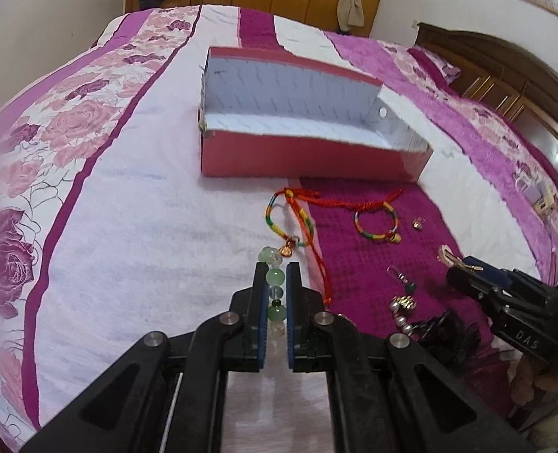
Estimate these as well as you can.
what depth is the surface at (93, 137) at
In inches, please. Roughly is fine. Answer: 8in.
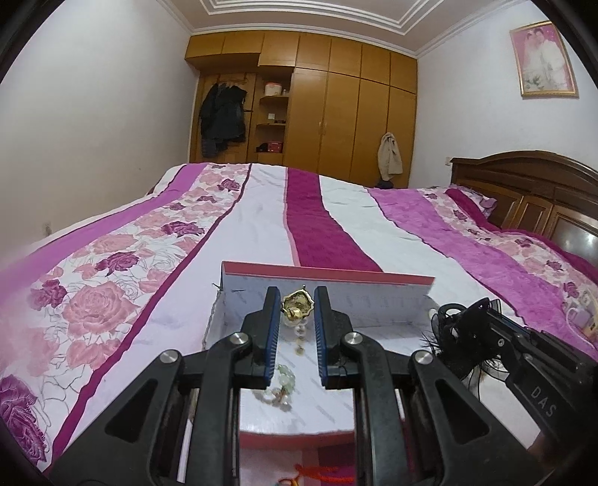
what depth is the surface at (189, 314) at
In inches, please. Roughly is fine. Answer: 10in.
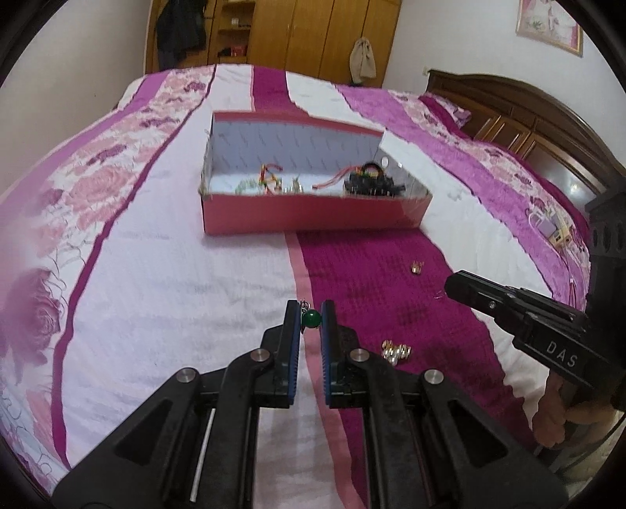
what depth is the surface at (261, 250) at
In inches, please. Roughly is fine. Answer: 9in.
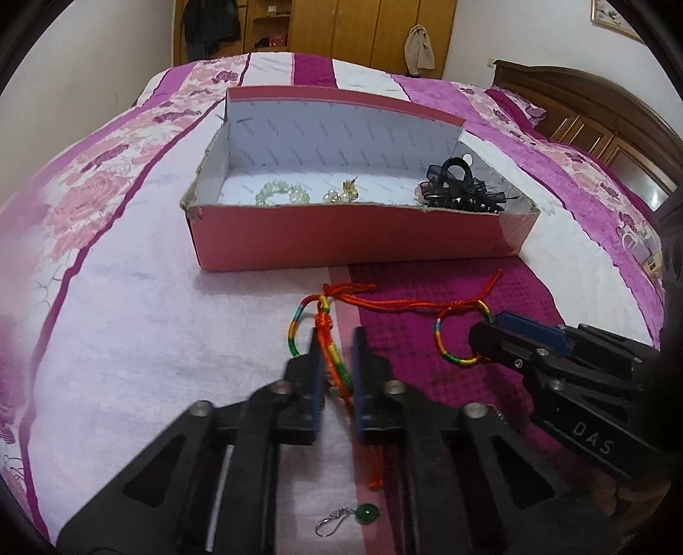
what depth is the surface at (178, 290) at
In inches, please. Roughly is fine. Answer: 5in.
